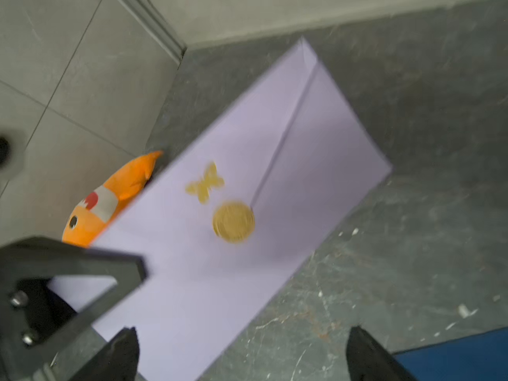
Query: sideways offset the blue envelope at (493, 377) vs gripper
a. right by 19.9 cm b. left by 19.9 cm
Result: a.
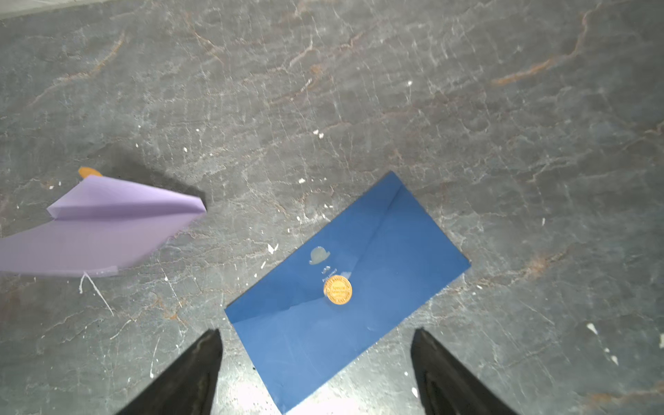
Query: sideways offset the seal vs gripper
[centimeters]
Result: right by 1.7 cm
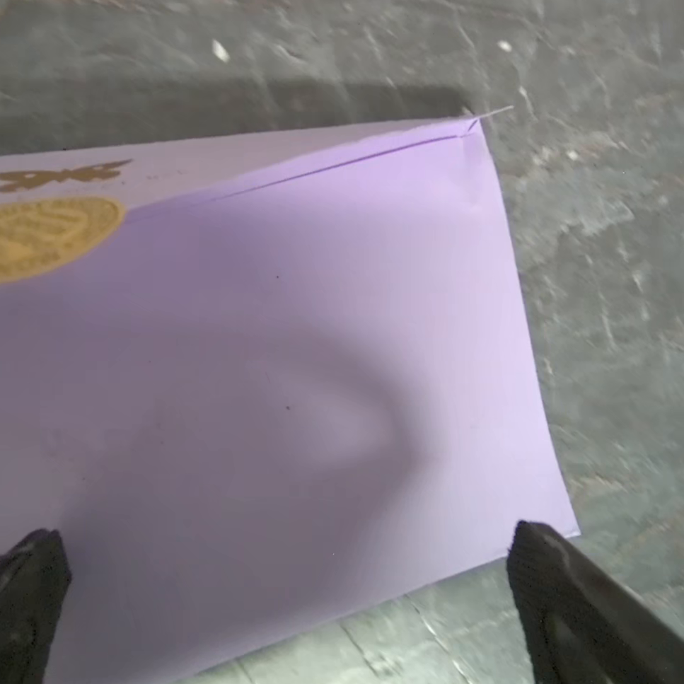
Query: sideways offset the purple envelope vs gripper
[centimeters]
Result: left by 2.0 cm
